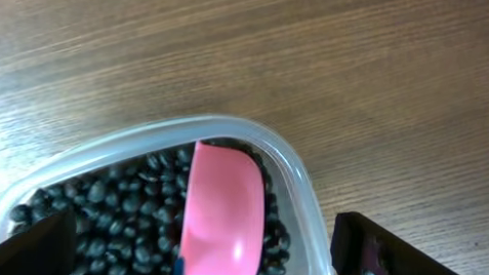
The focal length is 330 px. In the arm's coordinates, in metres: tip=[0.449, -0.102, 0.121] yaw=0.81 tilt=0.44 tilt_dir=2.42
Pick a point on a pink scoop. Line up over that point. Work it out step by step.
Pink scoop: at (225, 202)
Spot straight below the gripper: (211, 183)
Offset right in the image ≈ 0.005 m
Offset up in the image ≈ -0.007 m
Image right, in the arm's axes = (cos(yaw), sin(yaw)) = (cos(0.81), sin(0.81)) = (0.689, 0.724)
Image up, in the arm's axes = (-sin(yaw), cos(yaw)) = (-0.724, 0.689)
Move = offset right × image right + offset up × image up = 0.005 × (0.689, 0.724) + (-0.007) × (-0.724, 0.689) = (0.009, -0.001) m
Target = tip + move = (0.449, -0.102) + (0.009, -0.001) = (0.458, -0.103) m
Length of the move = √(0.009² + (-0.001)²) = 0.009 m
Lined up before the move (within 0.02 m)? 0.009 < 0.02, so yes
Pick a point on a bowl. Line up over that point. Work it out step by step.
Bowl: at (152, 136)
Spot straight below the gripper: (211, 183)
Offset right in the image ≈ -0.027 m
Offset up in the image ≈ 0.021 m
Image right, in the arm's axes = (cos(yaw), sin(yaw)) = (cos(0.81), sin(0.81)) = (0.689, 0.724)
Image up, in the arm's axes = (-sin(yaw), cos(yaw)) = (-0.724, 0.689)
Move = offset right × image right + offset up × image up = -0.027 × (0.689, 0.724) + 0.021 × (-0.724, 0.689) = (-0.034, -0.005) m
Target = tip + move = (0.449, -0.102) + (-0.034, -0.005) = (0.415, -0.107) m
Length of the move = √((-0.034)² + (-0.005)²) = 0.034 m
Lined up before the move (within 0.02 m)? 0.034 ≥ 0.02, so no
